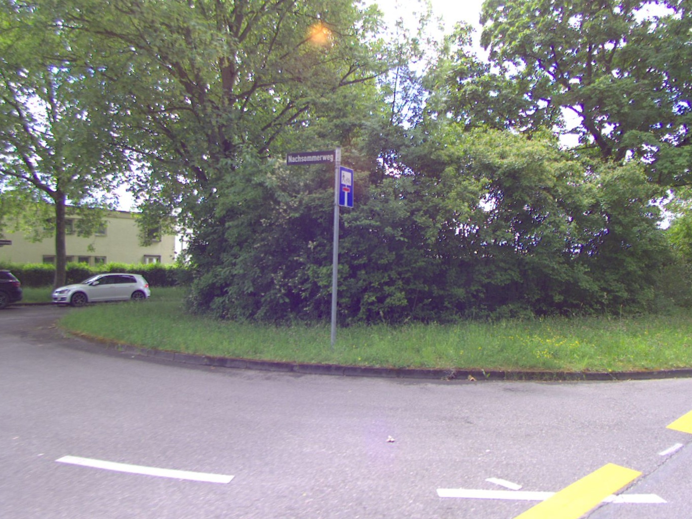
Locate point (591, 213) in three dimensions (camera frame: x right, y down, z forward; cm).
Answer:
(594, -108, 1240)

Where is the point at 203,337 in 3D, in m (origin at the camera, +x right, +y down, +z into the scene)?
(-2.58, 1.34, 8.90)

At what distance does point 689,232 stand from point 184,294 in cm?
2184

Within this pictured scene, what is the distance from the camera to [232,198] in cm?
1079

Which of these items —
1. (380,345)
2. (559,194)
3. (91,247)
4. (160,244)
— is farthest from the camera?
(160,244)

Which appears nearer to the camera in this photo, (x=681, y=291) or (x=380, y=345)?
(x=380, y=345)

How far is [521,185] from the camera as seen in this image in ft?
35.5

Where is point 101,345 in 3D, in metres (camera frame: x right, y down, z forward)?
(-5.06, 1.70, 10.11)

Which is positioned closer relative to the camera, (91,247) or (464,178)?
(464,178)

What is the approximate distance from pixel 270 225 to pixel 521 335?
21.3ft

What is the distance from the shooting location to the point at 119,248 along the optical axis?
38546 millimetres

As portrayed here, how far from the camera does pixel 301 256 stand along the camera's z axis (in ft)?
33.6

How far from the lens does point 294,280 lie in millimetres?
10285

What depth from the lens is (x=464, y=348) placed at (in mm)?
7923

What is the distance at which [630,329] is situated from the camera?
10226mm

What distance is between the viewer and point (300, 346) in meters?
8.10

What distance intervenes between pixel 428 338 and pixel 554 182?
5.15 metres

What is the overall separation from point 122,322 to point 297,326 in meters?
4.17

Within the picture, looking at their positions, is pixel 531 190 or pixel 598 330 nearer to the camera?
pixel 598 330

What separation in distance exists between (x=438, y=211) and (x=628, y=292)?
20.7ft

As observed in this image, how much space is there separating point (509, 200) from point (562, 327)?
2680 millimetres

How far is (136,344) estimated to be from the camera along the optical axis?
9113 mm

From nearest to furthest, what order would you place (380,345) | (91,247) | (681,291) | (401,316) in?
(380,345), (401,316), (681,291), (91,247)
